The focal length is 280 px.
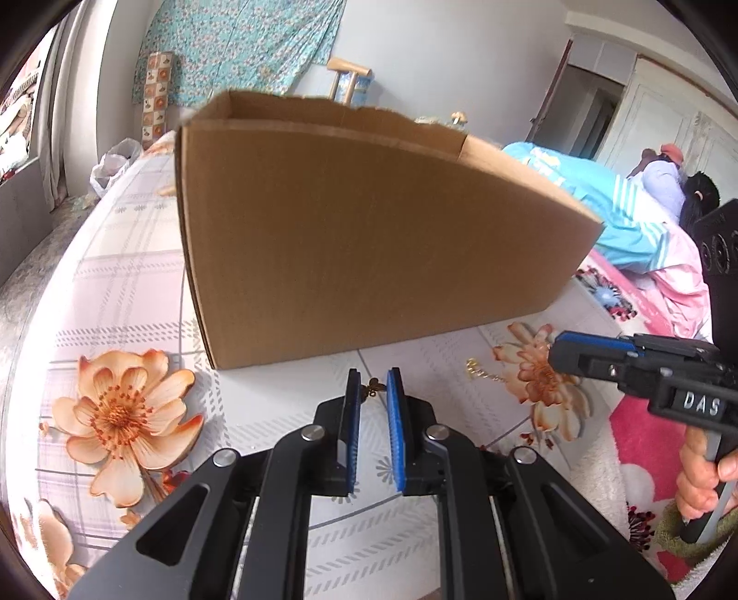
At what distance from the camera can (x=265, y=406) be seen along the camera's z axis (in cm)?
12.3

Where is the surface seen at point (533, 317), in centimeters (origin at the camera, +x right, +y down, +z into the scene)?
(16.0, 0.6, 24.3)

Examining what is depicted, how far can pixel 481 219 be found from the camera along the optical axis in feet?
0.373

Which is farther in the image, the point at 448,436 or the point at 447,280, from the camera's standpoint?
the point at 447,280

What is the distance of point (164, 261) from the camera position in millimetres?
165

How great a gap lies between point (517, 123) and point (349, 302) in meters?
2.940

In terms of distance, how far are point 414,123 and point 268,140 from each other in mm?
285

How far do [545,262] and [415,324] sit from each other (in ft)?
0.356

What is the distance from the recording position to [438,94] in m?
1.747

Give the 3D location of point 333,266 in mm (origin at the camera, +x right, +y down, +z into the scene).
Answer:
(-14, -17, 105)

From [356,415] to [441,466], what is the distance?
33mm

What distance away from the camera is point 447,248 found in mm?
121

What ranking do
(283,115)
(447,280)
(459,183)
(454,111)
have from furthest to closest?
1. (454,111)
2. (283,115)
3. (447,280)
4. (459,183)

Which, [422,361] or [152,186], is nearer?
[422,361]

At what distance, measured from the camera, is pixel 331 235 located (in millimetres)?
94

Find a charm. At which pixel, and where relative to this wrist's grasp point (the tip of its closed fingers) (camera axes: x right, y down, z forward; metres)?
[372, 387], offset (0.002, 0.001, 0.002)

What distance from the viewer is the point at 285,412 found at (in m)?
0.124

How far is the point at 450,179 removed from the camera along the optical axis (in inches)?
3.60
